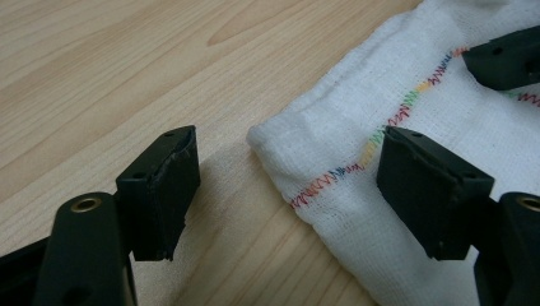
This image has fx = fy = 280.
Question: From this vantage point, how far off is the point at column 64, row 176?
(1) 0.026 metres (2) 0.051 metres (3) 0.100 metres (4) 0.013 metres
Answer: 3

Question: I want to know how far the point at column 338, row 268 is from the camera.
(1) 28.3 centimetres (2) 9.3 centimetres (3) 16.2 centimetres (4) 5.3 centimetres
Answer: 2

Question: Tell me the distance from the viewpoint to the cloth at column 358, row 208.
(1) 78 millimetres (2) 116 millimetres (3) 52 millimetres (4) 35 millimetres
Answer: 1

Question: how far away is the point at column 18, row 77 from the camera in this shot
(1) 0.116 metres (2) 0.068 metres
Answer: 1

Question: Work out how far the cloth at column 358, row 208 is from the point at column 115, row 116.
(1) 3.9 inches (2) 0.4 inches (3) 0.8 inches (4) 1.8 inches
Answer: 1

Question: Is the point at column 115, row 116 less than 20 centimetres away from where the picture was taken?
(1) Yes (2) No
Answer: 1

